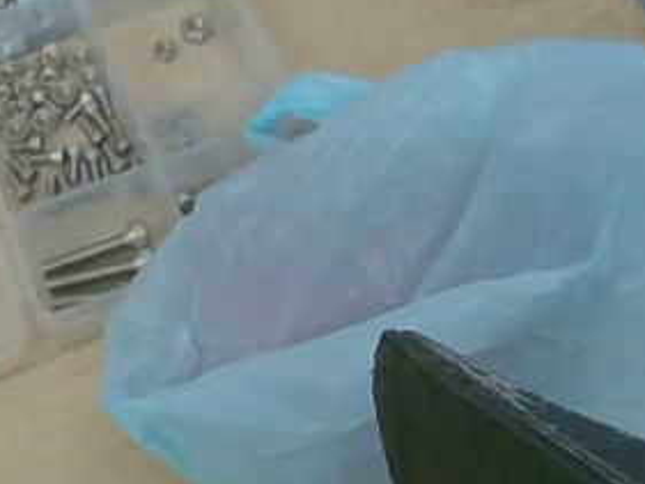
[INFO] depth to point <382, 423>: 0.152 meters.
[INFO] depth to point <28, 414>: 0.394 meters.
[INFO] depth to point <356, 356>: 0.254 meters.
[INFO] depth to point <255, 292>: 0.276 meters.
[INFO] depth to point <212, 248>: 0.286 meters.
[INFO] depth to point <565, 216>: 0.246 meters.
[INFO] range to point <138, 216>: 0.427 meters.
